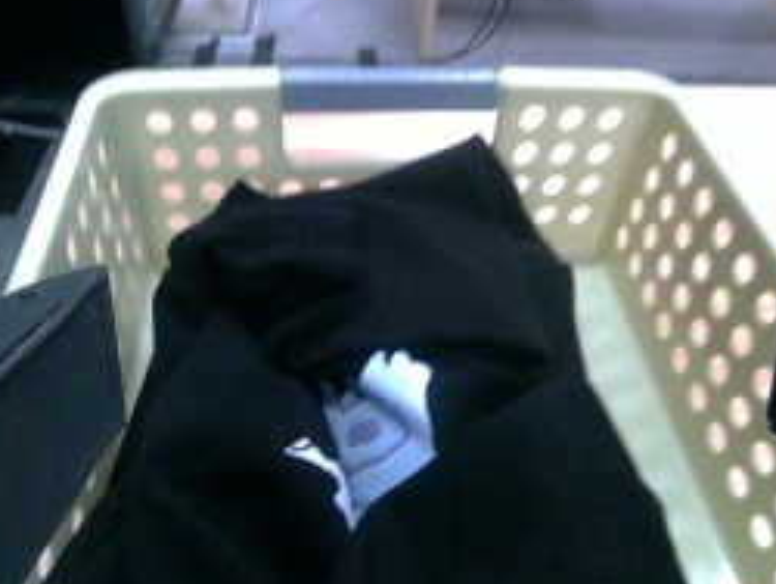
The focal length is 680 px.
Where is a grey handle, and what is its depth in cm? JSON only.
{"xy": [389, 88], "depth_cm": 23.7}
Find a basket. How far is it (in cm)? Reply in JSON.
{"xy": [637, 169], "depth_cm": 26.0}
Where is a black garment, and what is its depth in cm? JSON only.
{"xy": [408, 389], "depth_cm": 18.3}
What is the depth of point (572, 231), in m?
0.286
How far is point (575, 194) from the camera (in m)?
0.274
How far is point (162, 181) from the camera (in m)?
0.253
